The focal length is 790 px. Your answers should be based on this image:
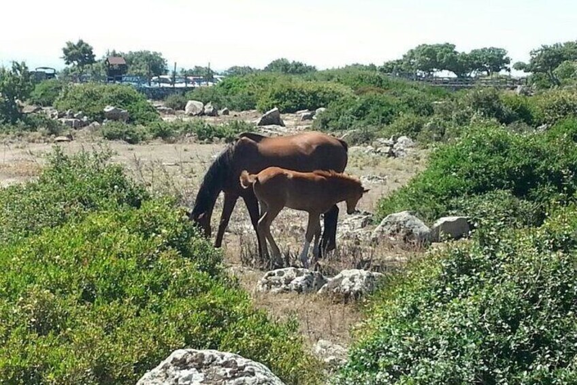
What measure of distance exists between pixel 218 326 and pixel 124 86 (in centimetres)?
3852

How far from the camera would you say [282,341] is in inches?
233

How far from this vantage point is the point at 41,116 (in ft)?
112

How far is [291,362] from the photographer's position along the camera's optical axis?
5625 millimetres

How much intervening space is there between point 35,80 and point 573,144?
1828 inches

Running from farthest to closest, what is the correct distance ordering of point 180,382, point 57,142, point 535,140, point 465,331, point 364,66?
point 364,66 > point 57,142 > point 535,140 > point 465,331 > point 180,382

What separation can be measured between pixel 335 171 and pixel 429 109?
2276cm

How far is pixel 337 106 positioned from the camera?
37125mm

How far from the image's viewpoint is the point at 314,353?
6594mm

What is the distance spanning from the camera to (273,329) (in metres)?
6.14

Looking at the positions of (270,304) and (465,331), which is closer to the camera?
(465,331)

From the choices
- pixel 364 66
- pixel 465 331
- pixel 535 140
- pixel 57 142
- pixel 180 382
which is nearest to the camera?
pixel 180 382

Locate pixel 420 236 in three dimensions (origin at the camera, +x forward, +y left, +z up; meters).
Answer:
(12.02, -2.01, -0.67)

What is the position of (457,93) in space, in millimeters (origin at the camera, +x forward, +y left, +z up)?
(44562, -9541, 5606)

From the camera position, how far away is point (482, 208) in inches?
489

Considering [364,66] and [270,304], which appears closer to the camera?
[270,304]

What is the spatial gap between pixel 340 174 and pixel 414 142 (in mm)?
16830

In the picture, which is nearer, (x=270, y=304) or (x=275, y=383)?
(x=275, y=383)

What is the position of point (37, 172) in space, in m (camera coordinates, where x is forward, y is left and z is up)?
(19.39, 6.16, 0.48)

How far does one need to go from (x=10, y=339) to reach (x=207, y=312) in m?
1.41

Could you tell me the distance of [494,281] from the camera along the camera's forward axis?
6145 millimetres

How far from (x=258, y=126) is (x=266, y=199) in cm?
2549

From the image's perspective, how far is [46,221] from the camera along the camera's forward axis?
8.56 m
